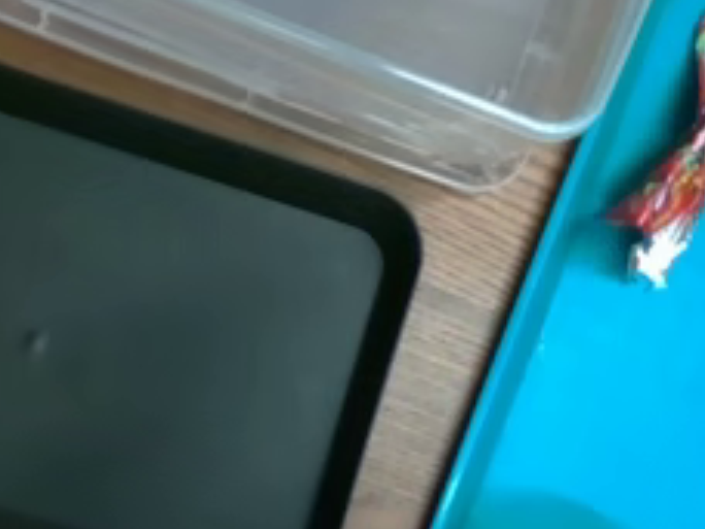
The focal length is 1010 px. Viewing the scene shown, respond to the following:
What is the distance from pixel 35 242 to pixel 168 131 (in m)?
0.068

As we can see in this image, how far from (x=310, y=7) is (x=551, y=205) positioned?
5.06 inches

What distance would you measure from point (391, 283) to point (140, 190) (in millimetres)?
107

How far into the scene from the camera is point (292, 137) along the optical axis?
425 mm

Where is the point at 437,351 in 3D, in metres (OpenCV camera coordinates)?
(0.036, 0.037, 0.419)

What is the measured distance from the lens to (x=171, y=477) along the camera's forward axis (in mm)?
403

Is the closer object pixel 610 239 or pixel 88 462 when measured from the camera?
pixel 88 462

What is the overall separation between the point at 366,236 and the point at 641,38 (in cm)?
15.0

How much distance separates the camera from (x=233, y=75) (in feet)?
1.325

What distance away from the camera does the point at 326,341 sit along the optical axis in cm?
41.5

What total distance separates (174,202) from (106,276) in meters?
0.040

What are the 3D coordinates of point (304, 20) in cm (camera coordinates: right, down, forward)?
(-1.9, -9.9, 43.1)

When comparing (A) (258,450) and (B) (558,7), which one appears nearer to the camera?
(A) (258,450)

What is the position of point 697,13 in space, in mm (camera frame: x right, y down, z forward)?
(153, -110, 447)

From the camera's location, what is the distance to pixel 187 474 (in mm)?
403

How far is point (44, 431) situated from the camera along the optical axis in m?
0.401

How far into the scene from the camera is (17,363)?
40.3 centimetres

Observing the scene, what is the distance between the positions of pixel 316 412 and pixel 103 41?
168 mm

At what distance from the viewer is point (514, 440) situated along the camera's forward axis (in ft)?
1.368

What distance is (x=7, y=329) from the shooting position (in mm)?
405
